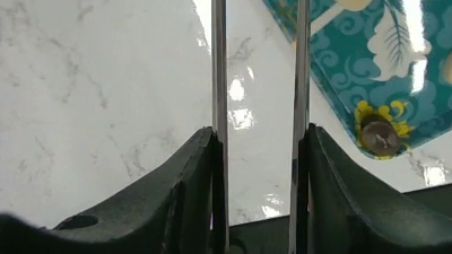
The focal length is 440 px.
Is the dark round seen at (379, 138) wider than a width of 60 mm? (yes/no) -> no
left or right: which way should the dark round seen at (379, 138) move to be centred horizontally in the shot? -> left
